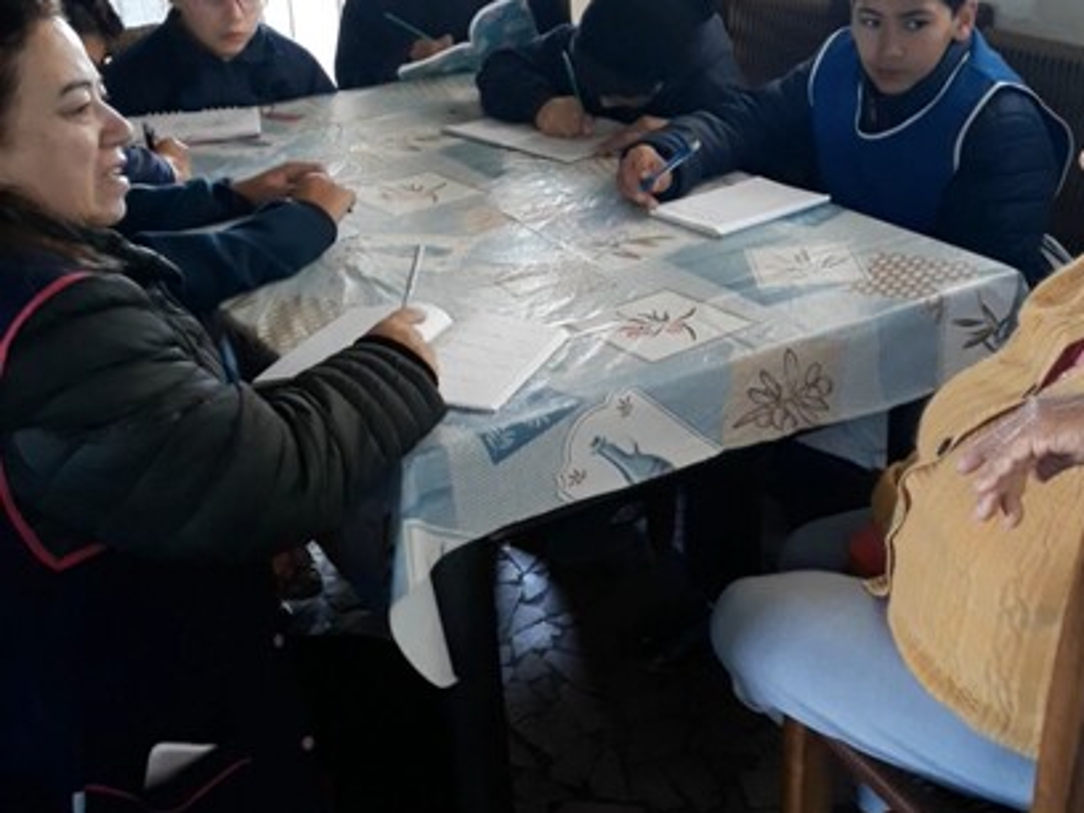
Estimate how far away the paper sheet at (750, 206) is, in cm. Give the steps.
Edge pixels: (652, 212), (828, 197)
True span ≈ 23.2 cm
Span in the image = √((828 − 652)² + (212 − 197)²) = 177 px
Focal length ≈ 1390 px
Depth = focal length × true span / span in the image = 1390 × 23.2 / 177 = 182.2 cm
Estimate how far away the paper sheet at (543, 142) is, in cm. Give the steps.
Edge pixels: (444, 131), (621, 132)
True span ≈ 27.9 cm
Span in the image = √((621 − 444)² + (132 − 131)²) = 177 px
Depth = focal length × true span / span in the image = 1390 × 27.9 / 177 = 219.1 cm
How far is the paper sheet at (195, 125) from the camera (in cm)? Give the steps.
Edge pixels: (135, 127), (261, 116)
True span ≈ 21.2 cm
Span in the image = √((261 − 135)² + (127 − 116)²) = 126 px
Depth = focal length × true span / span in the image = 1390 × 21.2 / 126 = 233.9 cm
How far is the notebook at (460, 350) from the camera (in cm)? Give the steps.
Edge pixels: (258, 379), (565, 332)
True span ≈ 31.2 cm
Span in the image = √((565 − 258)² + (379 − 332)²) = 311 px
Depth = focal length × true span / span in the image = 1390 × 31.2 / 311 = 139.4 cm
